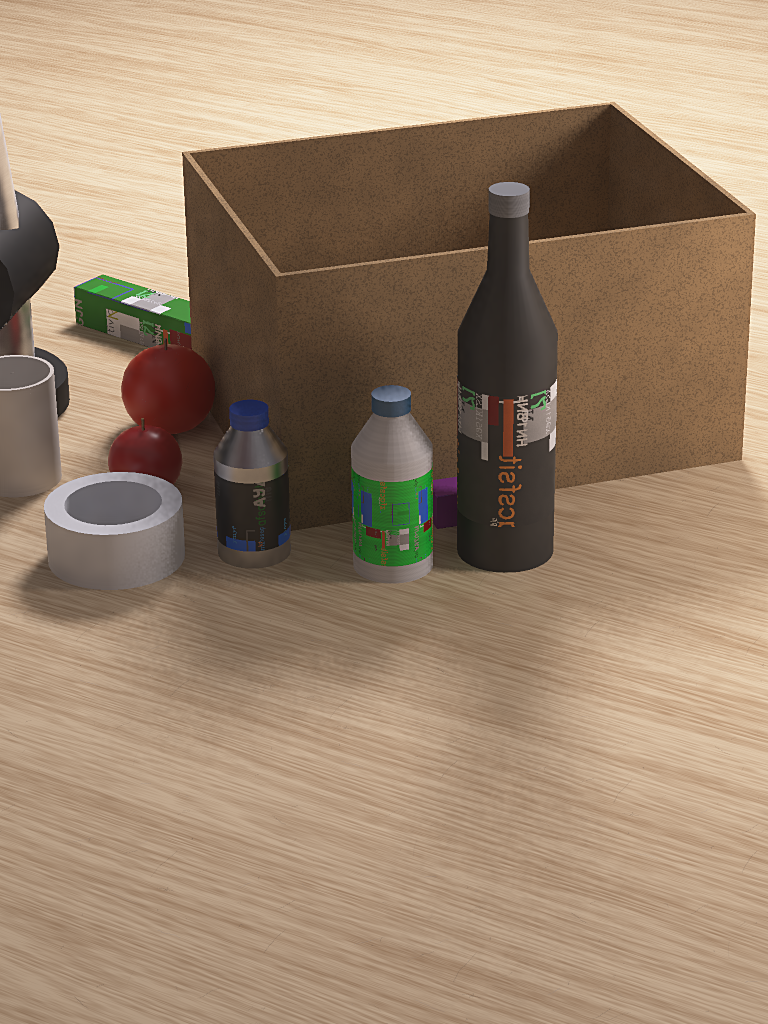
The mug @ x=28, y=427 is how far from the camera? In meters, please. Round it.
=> 2.1 metres
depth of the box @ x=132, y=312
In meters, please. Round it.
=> 2.4 metres
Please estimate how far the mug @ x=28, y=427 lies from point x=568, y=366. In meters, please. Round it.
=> 0.4 metres
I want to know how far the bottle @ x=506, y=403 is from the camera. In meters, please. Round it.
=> 2.0 metres
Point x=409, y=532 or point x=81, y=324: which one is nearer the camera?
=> point x=409, y=532
